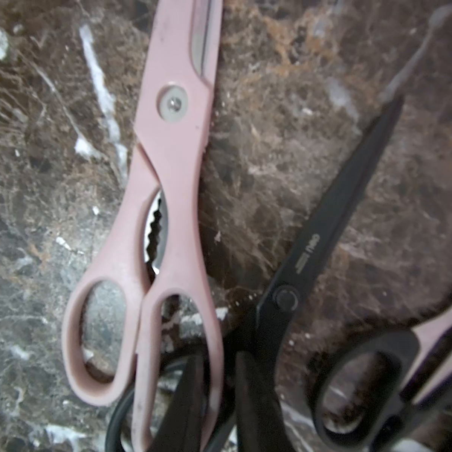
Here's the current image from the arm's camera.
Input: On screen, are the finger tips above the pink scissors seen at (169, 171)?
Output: No.
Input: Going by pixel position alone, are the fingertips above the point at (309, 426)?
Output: Yes.
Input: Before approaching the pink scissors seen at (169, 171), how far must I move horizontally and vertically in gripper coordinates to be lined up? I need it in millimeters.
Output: It's 17 mm to the left and 63 mm up in the gripper's frame.
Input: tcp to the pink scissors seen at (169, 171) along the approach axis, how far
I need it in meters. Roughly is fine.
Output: 0.03 m ahead.
